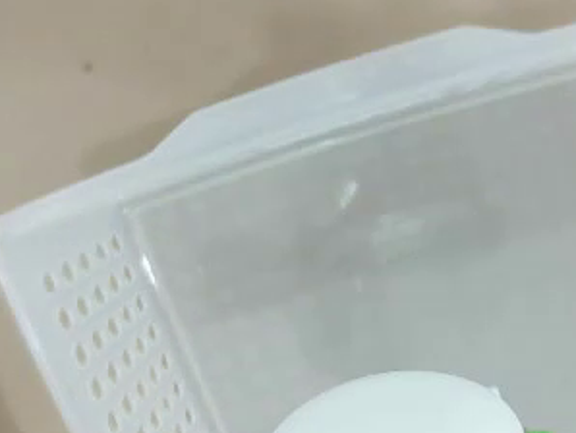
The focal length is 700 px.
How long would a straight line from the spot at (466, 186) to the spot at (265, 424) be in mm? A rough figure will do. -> 122
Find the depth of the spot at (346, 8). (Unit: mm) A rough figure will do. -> 235
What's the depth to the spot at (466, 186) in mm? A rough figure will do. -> 241
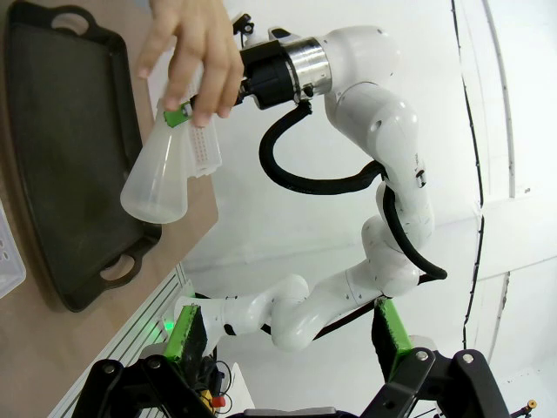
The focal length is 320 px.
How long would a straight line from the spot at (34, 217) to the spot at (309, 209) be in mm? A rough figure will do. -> 1392
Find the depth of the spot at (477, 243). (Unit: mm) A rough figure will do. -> 1475
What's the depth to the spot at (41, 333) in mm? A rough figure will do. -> 265
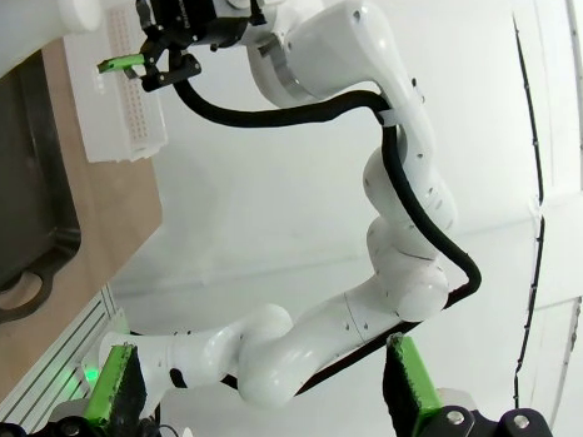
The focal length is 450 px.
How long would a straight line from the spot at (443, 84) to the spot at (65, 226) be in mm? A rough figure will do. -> 1262
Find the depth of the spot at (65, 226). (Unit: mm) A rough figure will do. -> 523
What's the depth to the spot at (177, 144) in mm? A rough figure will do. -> 1531
